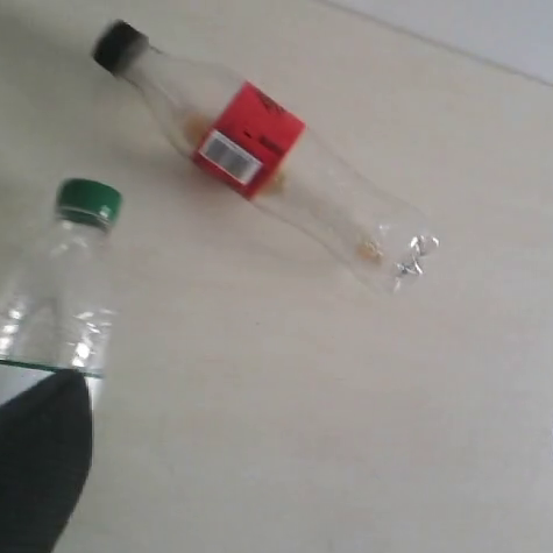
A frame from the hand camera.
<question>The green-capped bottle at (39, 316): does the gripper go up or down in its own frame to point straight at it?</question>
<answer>down</answer>
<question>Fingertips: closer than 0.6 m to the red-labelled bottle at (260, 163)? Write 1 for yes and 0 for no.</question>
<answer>1</answer>
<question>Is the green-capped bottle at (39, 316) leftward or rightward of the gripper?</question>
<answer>left</answer>
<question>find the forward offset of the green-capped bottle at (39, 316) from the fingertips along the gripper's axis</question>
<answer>19.4 cm</answer>
